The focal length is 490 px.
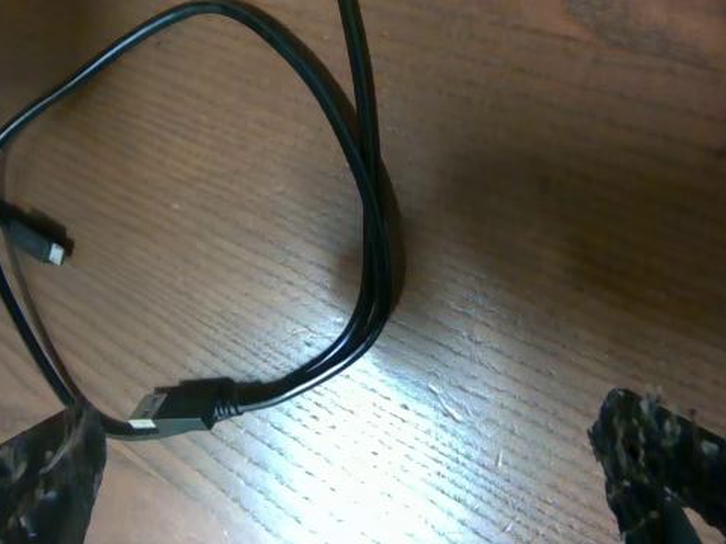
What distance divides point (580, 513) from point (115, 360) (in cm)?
16.1

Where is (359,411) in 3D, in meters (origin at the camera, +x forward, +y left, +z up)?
(0.152, 0.001, -0.043)

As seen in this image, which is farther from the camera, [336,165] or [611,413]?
[336,165]

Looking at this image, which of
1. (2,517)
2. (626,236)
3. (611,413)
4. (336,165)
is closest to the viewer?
(2,517)

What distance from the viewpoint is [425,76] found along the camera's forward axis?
5.41 inches

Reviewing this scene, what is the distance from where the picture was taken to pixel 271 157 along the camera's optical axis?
15.3 cm

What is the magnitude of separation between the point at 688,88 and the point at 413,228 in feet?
0.242

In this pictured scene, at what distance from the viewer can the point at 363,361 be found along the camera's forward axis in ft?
0.491

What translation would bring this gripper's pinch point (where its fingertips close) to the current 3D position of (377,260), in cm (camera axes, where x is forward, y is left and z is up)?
(4.9, -0.9, 3.8)

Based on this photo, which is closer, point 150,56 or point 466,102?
point 466,102

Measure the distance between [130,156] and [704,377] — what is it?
0.606ft

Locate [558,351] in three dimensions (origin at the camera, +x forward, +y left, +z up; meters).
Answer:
(0.133, -0.052, -0.021)

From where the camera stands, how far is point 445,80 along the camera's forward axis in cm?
13.6

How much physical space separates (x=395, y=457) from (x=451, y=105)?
104mm

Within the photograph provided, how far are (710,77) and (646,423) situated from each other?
3.39 inches

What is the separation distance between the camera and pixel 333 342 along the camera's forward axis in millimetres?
152

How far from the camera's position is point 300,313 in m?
0.155

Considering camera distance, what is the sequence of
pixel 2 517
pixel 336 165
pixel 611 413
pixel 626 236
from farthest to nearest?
1. pixel 336 165
2. pixel 626 236
3. pixel 611 413
4. pixel 2 517

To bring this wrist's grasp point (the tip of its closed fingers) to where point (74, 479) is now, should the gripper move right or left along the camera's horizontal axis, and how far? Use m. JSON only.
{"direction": "left", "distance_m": 0.045}

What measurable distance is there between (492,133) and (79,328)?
0.164 m

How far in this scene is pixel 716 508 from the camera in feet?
0.227

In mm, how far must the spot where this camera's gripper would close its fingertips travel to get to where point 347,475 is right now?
67

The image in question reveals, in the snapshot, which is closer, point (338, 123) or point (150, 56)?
point (338, 123)

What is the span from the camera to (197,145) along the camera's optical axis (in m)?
0.161

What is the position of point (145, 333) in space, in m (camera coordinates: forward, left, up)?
(0.174, 0.079, -0.022)

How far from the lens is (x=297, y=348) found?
156 millimetres

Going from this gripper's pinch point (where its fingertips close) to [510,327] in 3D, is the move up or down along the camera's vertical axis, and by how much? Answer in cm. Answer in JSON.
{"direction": "up", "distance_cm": 1.9}
